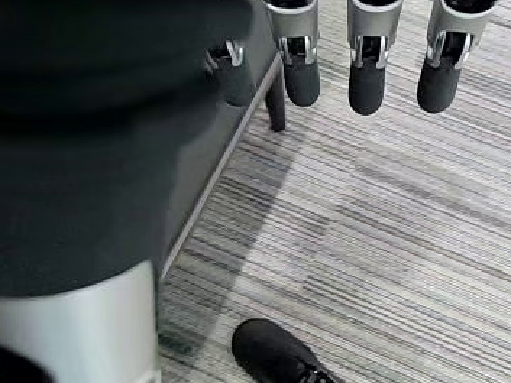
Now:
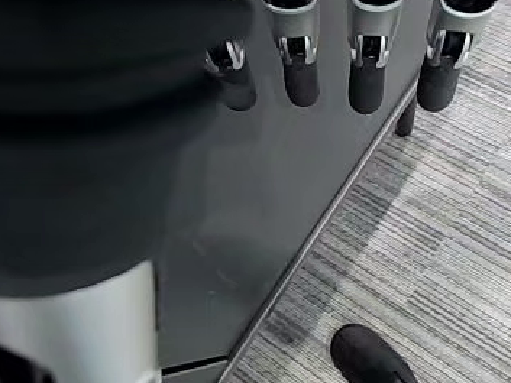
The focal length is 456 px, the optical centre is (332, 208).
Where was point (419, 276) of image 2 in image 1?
[310, 262]
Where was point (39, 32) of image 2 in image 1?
on the gripper
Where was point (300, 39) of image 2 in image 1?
on the gripper
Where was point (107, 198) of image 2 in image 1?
on the gripper
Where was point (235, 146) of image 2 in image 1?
hidden
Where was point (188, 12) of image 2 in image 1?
on the gripper
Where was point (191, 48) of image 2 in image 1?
on the gripper
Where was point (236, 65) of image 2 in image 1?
on the gripper
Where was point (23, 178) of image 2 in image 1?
on the gripper
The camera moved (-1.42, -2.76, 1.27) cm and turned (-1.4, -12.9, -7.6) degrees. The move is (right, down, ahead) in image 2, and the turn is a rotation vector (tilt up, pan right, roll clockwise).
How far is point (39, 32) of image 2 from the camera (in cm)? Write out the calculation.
Same point in image 1: it moves with the camera, so can't triangulate
Depth by eye ≈ 4.5 cm
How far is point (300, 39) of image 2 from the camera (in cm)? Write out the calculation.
Same point in image 1: it moves with the camera, so can't triangulate
Depth by eye ≈ 15.3 cm
